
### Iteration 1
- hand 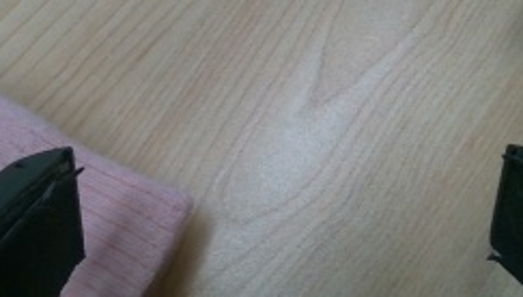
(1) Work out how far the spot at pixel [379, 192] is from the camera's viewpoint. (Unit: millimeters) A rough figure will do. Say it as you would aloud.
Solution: One hundred thirty millimetres.
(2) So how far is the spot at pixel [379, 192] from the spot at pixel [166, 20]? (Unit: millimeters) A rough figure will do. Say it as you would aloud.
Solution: Eighty-eight millimetres.
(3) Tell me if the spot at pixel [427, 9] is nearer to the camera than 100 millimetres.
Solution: No.
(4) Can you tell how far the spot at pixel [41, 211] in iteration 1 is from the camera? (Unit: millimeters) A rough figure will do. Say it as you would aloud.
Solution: Seventy-seven millimetres.

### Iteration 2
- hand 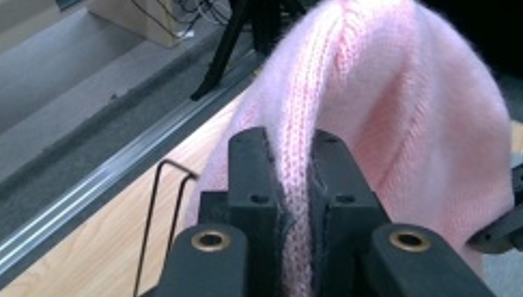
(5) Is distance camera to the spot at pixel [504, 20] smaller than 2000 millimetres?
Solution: Yes.
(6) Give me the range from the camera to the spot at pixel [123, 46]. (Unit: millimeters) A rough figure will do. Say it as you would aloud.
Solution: One thousand eight hundred twenty-seven millimetres.

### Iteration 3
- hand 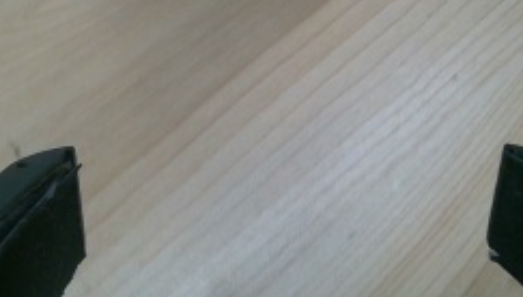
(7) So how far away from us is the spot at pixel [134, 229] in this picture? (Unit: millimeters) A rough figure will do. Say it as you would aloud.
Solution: One hundred eighty-two millimetres.
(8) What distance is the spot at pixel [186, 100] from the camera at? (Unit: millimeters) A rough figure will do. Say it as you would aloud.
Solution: Two hundred three millimetres.
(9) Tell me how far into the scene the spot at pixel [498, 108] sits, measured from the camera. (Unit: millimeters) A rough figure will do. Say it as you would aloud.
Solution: One hundred ninety millimetres.
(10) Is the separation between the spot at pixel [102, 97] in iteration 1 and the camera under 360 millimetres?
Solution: Yes.
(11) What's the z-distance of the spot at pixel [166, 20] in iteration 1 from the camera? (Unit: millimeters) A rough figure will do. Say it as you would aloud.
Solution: One hundred fifty-four millimetres.
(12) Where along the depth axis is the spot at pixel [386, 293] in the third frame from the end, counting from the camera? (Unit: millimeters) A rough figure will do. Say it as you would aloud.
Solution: One hundred twenty-one millimetres.
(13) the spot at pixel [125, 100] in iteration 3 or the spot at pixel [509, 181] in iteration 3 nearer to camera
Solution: The spot at pixel [509, 181] in iteration 3.
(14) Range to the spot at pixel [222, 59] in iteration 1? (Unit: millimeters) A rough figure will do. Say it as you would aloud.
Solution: One hundred forty-eight millimetres.
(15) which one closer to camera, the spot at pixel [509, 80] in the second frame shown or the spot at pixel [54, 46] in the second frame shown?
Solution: The spot at pixel [509, 80] in the second frame shown.
